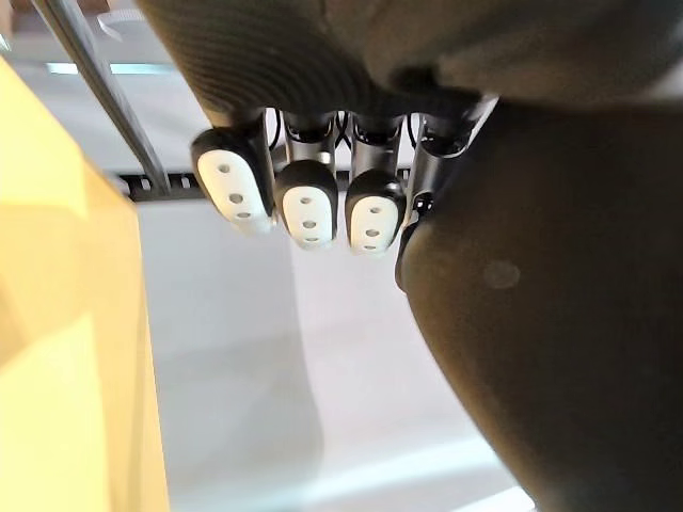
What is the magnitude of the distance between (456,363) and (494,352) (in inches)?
0.39

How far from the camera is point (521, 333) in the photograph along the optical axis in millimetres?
60

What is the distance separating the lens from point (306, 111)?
6.7cm

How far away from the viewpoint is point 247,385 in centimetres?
73.9

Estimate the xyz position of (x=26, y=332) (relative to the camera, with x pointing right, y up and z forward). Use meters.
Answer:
(-0.208, -0.044, 0.206)

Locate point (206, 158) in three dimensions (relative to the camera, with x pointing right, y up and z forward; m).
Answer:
(-0.036, 0.027, 0.082)

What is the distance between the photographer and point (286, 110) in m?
0.066

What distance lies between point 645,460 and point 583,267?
0.030m

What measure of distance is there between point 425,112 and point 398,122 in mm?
20

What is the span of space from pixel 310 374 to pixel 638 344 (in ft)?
2.618

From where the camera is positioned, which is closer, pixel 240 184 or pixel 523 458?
pixel 523 458

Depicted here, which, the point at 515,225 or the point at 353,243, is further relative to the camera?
the point at 353,243

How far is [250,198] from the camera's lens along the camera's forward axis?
10.1 cm

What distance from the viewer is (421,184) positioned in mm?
101

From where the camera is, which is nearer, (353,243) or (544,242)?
(544,242)

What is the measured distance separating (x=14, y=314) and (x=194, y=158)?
0.694 ft

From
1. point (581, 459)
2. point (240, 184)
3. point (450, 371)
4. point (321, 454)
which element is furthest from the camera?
point (321, 454)

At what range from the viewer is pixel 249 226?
0.115 m

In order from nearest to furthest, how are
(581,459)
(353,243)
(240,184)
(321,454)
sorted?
1. (581,459)
2. (240,184)
3. (353,243)
4. (321,454)

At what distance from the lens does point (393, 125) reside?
0.086m

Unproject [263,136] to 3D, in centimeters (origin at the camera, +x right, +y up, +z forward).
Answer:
(-2.4, 3.5, 8.8)

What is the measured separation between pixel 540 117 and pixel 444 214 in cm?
2.6

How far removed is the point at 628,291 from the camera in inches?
2.00
